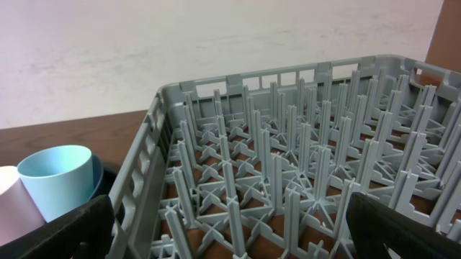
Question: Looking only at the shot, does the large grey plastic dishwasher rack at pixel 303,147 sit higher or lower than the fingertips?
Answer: higher

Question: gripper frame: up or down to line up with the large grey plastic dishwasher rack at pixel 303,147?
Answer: down

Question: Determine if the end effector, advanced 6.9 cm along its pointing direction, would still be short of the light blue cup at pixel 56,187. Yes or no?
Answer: yes

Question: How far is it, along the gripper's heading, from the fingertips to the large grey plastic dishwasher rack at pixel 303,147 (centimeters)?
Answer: 21.0 cm

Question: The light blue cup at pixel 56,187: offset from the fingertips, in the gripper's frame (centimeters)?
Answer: left: 19.5 cm, down: 9.8 cm and forward: 13.7 cm

